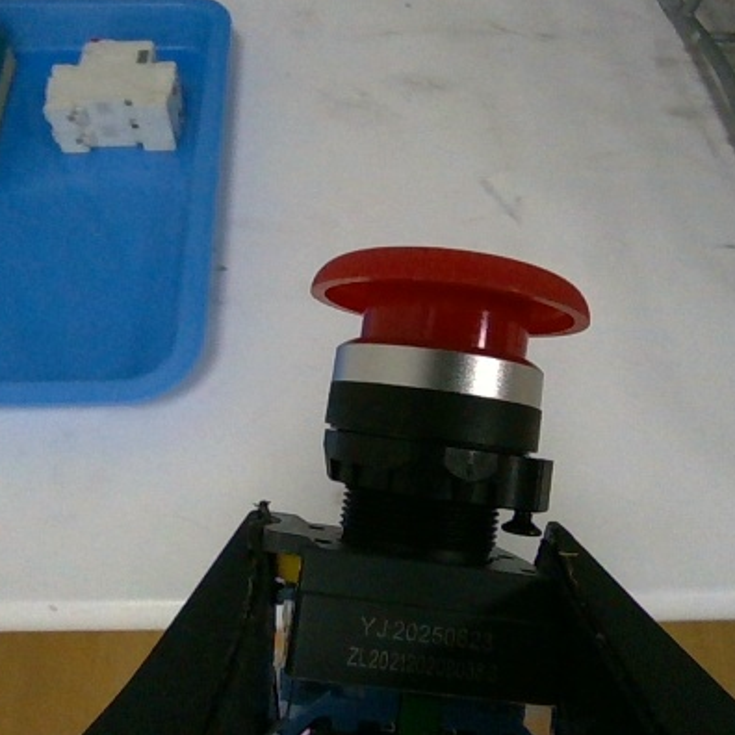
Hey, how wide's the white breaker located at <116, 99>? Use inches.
roughly 3.2 in

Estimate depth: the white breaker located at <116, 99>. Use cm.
45.4 cm or so.

